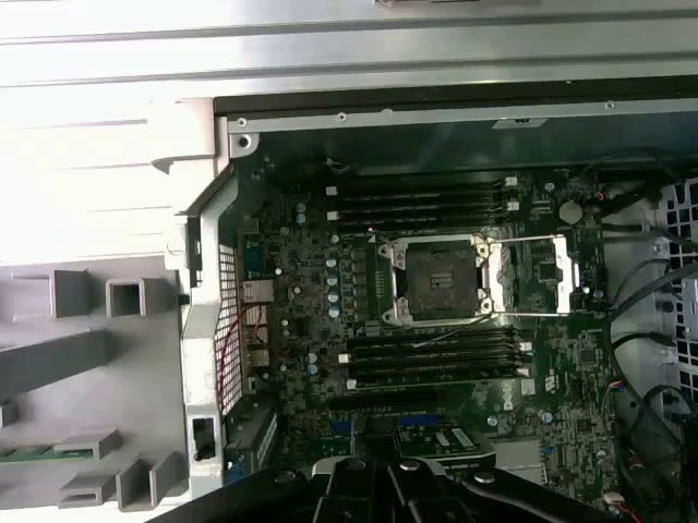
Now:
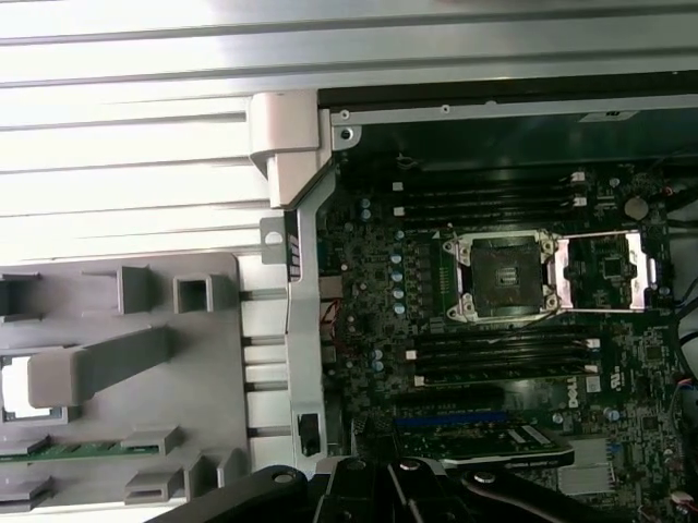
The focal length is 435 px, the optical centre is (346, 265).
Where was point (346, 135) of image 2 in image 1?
[243, 143]
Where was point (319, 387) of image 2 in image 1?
[214, 392]
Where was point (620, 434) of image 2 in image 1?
[554, 436]
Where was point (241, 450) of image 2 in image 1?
[180, 453]
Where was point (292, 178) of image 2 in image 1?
[191, 185]
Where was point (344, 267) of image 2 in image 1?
[278, 271]
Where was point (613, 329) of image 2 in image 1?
[547, 332]
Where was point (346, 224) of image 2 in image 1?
[282, 229]
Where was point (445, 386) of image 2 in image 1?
[380, 389]
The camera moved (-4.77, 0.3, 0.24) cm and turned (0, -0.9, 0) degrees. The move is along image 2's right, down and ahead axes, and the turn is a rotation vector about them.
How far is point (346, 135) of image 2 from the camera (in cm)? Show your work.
In image 1: (243, 143)
Lens distortion: small
Without the rotation = (243, 143) rotated by (0, 0.9, 0) degrees = (250, 143)
Disparity in x = 250 - 346 = -96 px
Pixels from centre = 250 - 346 = -96 px
Depth = (focal length × move right - pixels from centre × move ahead) / disparity = (435 × (-4.77) - (-96) × 0.24) / (-96) = (-2074.95 - (-23.04)) / (-96) = -2051.91 / (-96) = 21.4 cm
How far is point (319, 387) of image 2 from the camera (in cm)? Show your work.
In image 1: (214, 392)
Lens distortion: small
Without the rotation = (214, 392) rotated by (0, 0.9, 0) degrees = (221, 391)
Disparity in x = 221 - 319 = -98 px
Pixels from centre = 221 - 346 = -125 px
Depth = (focal length × move right - pixels from centre × move ahead) / disparity = (435 × (-4.77) - (-125) × 0.24) / (-98) = (-2074.95 - (-30)) / (-98) = -2044.95 / (-98) = 20.9 cm
